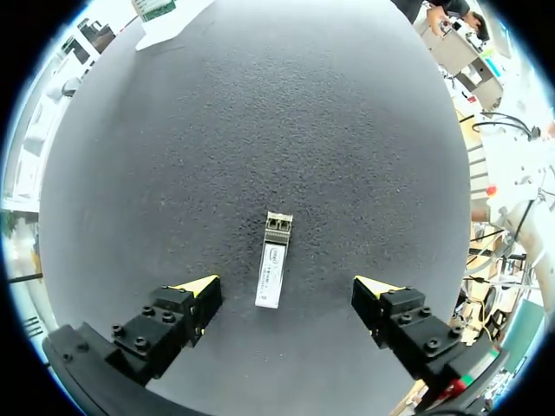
Question: camera to the module at (273, 271) distance pls
Tell me briefly.
Answer: 95 millimeters or so.

Question: So is the spot at pixel (246, 172) further from the camera than 170 millimeters, would you say? True or false?
Answer: false

Question: How much is the distance from the module at (273, 271) to the spot at pixel (333, 190)? Tell me briefly.
Answer: I get 59 millimeters.

